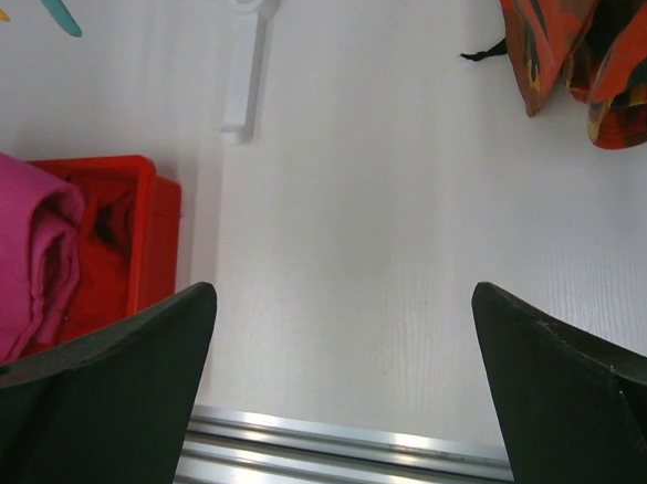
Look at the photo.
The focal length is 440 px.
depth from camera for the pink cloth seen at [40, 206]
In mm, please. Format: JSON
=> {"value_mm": 443}
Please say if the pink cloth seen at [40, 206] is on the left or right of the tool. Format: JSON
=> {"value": "left"}
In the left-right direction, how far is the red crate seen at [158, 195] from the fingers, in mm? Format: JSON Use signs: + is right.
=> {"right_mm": -216}
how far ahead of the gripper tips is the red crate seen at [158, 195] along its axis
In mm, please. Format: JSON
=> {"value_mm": 266}
